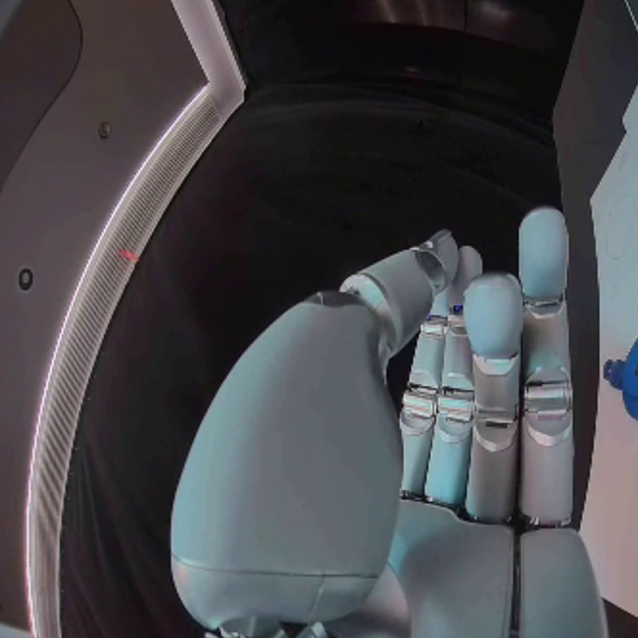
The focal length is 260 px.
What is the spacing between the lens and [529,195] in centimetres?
63.7

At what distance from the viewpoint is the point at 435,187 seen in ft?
2.472

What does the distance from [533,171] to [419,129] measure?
0.437m

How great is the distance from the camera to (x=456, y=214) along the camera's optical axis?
69.8 centimetres

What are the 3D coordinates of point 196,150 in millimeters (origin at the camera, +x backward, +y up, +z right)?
(-1349, 763, -720)

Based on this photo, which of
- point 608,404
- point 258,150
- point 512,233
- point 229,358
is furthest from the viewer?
point 258,150

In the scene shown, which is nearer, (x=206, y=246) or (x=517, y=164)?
(x=517, y=164)

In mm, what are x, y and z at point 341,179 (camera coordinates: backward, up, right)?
(-895, 398, 67)

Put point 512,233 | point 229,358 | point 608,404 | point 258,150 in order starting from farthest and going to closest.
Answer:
1. point 258,150
2. point 229,358
3. point 512,233
4. point 608,404

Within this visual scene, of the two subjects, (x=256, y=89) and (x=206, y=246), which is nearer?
(x=206, y=246)

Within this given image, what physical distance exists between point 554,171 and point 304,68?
49.67 inches

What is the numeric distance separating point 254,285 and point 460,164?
768 millimetres

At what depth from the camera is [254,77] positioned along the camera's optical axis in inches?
54.54

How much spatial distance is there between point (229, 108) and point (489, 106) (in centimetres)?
140.2

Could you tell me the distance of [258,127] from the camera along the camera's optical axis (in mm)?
1225

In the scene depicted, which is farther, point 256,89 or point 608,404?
point 256,89

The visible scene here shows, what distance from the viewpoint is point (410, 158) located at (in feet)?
2.704

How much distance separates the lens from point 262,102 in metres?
1.318

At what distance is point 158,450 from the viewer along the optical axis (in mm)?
832

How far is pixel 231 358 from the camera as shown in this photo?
82.3cm

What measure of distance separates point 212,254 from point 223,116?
87.4cm

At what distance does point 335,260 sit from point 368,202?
19.5 centimetres

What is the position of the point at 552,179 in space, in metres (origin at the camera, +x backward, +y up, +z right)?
(-0.624, 0.419, 0.775)
